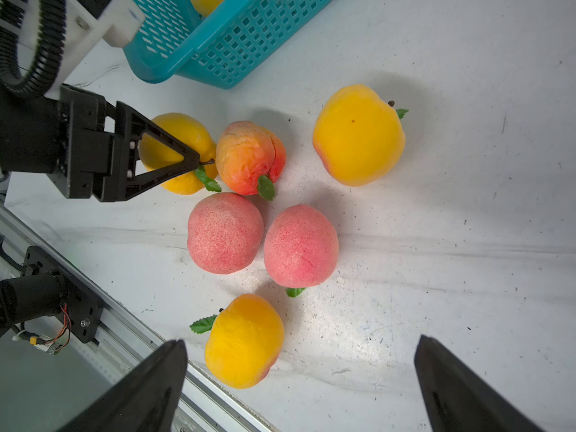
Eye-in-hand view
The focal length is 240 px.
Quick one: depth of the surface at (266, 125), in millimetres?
290 mm
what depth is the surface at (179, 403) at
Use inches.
12.9 in
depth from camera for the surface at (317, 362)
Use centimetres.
26.1 cm
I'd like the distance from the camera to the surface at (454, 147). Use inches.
8.6 in
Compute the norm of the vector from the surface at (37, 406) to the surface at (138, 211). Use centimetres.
39.3 cm
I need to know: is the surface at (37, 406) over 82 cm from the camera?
no
